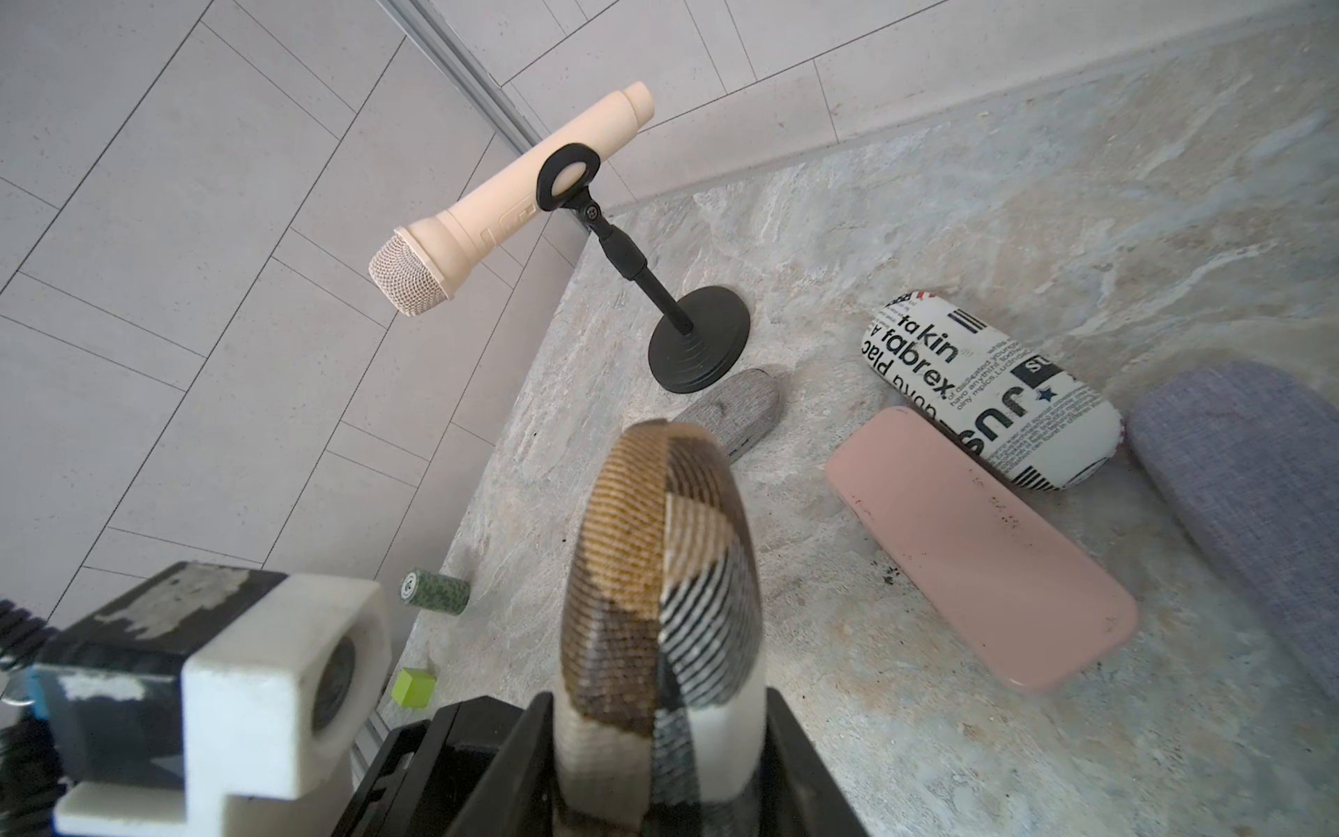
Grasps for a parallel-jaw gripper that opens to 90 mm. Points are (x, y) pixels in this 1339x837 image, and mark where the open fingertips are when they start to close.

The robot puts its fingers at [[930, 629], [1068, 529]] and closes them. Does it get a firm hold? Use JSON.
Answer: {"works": true}

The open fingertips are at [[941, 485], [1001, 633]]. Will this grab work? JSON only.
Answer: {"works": false, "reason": "too_narrow"}

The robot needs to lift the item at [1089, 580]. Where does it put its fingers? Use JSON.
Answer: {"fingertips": [[905, 593], [1038, 510]]}

